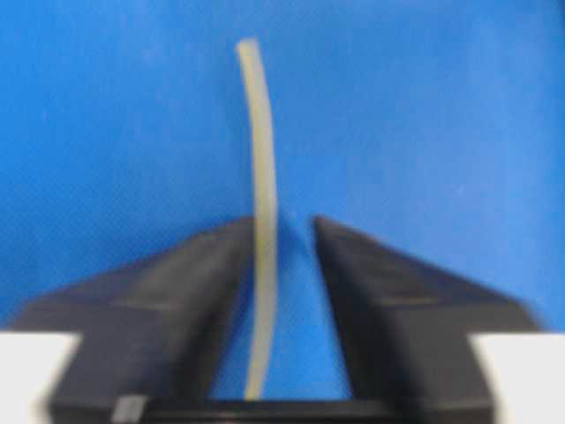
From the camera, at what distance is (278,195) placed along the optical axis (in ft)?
0.512

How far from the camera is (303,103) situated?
16.0 cm

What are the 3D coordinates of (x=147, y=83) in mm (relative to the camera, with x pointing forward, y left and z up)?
(146, 32, 32)

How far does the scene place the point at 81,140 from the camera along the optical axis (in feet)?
0.458

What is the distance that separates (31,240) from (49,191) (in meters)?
0.013

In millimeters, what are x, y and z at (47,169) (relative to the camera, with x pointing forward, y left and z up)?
(137, 55, 10)

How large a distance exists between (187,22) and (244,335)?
8.5 centimetres

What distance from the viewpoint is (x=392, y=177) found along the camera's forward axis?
17.0 cm

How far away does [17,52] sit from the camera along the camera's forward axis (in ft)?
0.445

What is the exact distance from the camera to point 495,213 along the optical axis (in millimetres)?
181

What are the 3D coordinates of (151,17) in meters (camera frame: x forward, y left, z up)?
(0.147, 0.032, 0.050)

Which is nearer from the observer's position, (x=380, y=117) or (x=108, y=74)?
(x=108, y=74)

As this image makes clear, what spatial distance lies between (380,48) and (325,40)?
1.9 cm

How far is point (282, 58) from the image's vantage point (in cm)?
15.9

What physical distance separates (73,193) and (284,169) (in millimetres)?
56

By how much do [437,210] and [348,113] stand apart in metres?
0.042

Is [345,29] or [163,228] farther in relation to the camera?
[345,29]

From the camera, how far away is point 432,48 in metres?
0.177

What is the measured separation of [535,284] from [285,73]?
0.351 ft

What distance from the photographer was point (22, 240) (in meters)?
0.134
